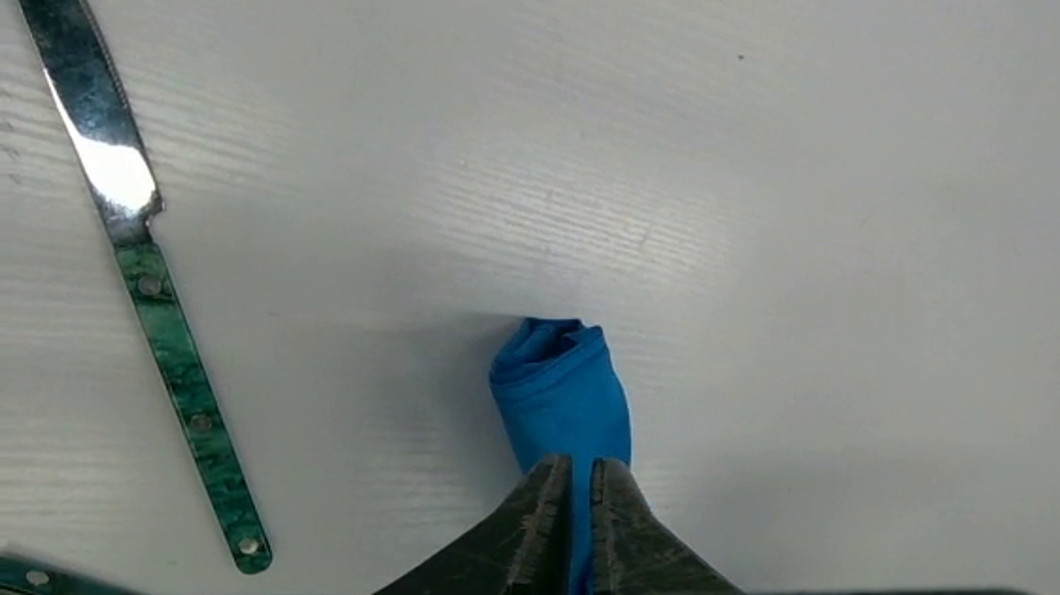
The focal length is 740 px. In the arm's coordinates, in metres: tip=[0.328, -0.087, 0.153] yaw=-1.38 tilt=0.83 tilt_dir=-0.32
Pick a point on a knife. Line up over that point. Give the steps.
Knife: at (85, 89)
Where the gripper would land: (410, 369)
Error right in the image ≈ -0.090 m
Error up in the image ≈ 0.091 m
Image right, in the arm's axes = (cos(yaw), sin(yaw)) = (cos(-1.38), sin(-1.38)) = (0.190, -0.982)
Image up, in the arm's axes = (-sin(yaw), cos(yaw)) = (0.982, 0.190)
Move = error right × image right + error up × image up = -0.090 × (0.190, -0.982) + 0.091 × (0.982, 0.190) = (0.072, 0.106) m
New position = tip + move = (0.328, -0.087) + (0.072, 0.106) = (0.400, 0.019) m
Length of the move = √(0.072² + 0.106²) = 0.128 m
Already lined up (within 0.02 m)? 0.128 ≥ 0.02, so no
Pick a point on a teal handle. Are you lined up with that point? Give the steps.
Teal handle: at (144, 269)
Where the gripper would land: (410, 369)
Error right in the image ≈ -0.082 m
Error up in the image ≈ 0.038 m
Image right, in the arm's axes = (cos(yaw), sin(yaw)) = (cos(-1.38), sin(-1.38)) = (0.190, -0.982)
Image up, in the arm's axes = (-sin(yaw), cos(yaw)) = (0.982, 0.190)
Move = error right × image right + error up × image up = -0.082 × (0.190, -0.982) + 0.038 × (0.982, 0.190) = (0.022, 0.088) m
New position = tip + move = (0.328, -0.087) + (0.022, 0.088) = (0.350, 0.001) m
Length of the move = √(0.022² + 0.088²) = 0.091 m
Lined up (within 0.02 m)? 0.091 ≥ 0.02, so no
